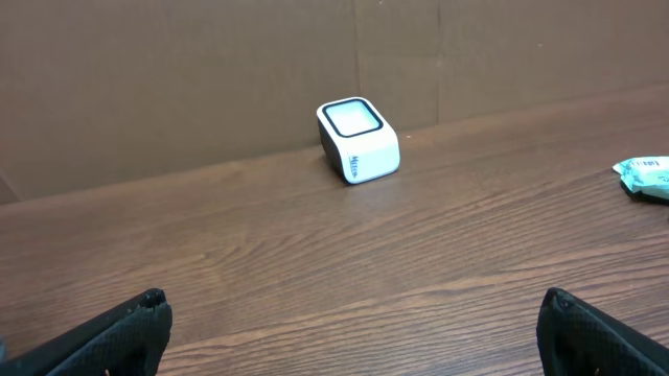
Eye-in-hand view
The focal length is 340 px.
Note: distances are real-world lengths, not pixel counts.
[INFO] pixel x=38, y=27 to pixel x=391, y=181 straight line: 553 millimetres
[INFO] pixel x=385, y=24 distance to camera: 552 millimetres
[INFO] sensor-to-pixel x=543, y=140 distance: 532 millimetres
[INFO] est. distance pixel x=543, y=140 to pixel x=296, y=309: 466 millimetres
[INFO] pixel x=296, y=309 range from camera: 306 millimetres
[INFO] further back: pixel x=391, y=181 or pixel x=249, y=79: Pixel x=249, y=79
[INFO] depth at pixel x=28, y=140: 555 millimetres
